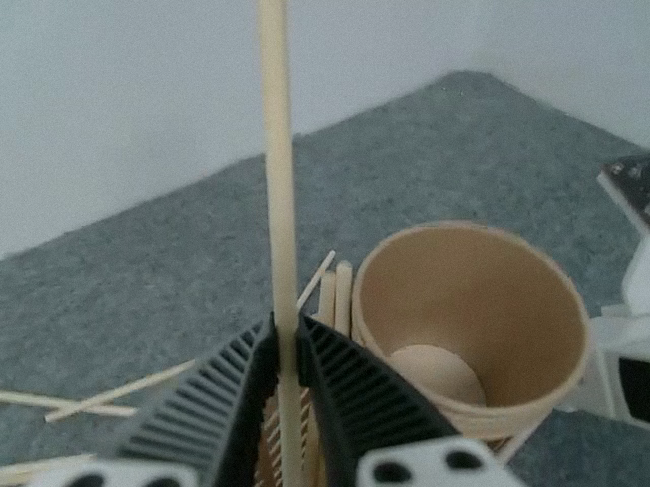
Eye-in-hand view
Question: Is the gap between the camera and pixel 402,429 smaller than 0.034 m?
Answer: No

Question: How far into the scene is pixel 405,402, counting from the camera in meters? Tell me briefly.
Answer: Looking through the camera, pixel 405,402 is about 0.089 m away.

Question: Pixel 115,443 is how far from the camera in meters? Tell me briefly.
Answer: Measured from the camera, pixel 115,443 is 0.080 m away.

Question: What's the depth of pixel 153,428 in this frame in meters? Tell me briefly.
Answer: Looking through the camera, pixel 153,428 is about 0.084 m away.

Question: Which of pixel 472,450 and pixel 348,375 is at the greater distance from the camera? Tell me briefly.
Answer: Of the two, pixel 472,450 and pixel 348,375, the farther is pixel 348,375.

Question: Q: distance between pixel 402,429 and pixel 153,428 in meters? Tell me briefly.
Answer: A straight line from pixel 402,429 to pixel 153,428 would be 0.045 m long.

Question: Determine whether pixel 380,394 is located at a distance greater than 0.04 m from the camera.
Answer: Yes

